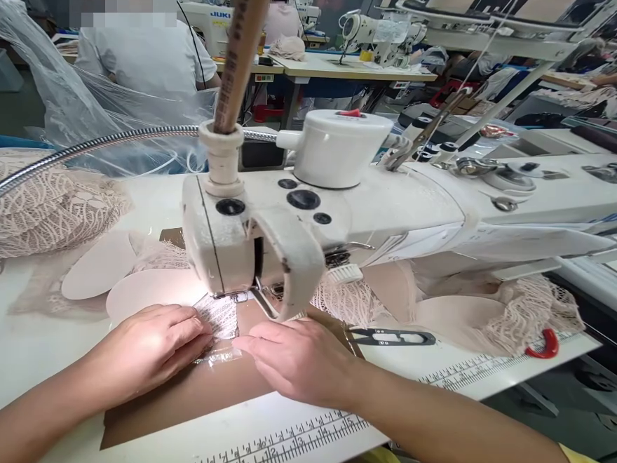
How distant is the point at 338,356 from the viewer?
20.6 centimetres

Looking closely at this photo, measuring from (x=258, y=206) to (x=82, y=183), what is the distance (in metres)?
0.35

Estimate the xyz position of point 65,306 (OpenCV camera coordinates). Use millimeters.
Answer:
(-268, 110, 191)

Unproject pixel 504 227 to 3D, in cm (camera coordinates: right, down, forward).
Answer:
(12.2, -0.3, 16.9)

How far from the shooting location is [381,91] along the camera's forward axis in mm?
1740

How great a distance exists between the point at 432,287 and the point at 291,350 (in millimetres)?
258

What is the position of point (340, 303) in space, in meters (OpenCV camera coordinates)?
(0.037, 0.116, 0.277)

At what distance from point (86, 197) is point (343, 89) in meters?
1.97

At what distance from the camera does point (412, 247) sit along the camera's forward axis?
5.72 inches

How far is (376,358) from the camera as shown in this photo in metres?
0.27

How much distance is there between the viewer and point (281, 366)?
0.587 ft

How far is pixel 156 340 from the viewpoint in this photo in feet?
0.51

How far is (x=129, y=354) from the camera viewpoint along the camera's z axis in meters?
0.14

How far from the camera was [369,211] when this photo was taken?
122mm

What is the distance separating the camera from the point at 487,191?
16.5 centimetres
